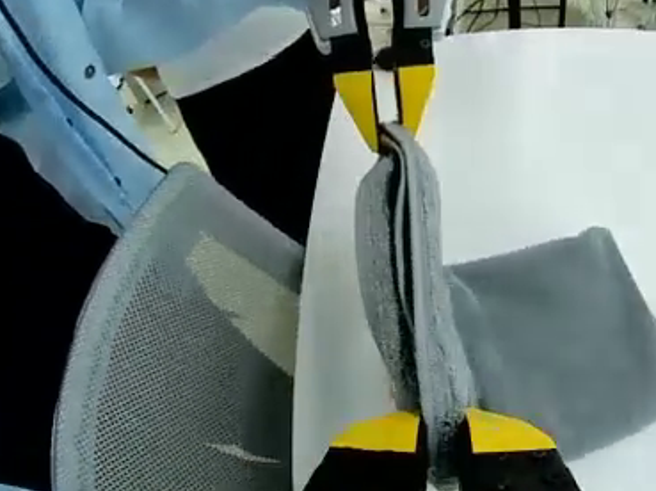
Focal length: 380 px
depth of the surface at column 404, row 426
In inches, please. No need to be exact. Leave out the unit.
4

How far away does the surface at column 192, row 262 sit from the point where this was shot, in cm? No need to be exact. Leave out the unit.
33

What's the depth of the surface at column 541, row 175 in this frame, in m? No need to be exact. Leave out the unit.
0.36

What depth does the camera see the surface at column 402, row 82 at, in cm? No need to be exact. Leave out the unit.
19

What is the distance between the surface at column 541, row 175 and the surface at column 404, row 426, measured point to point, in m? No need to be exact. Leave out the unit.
0.36

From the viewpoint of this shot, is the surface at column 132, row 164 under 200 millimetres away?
nope

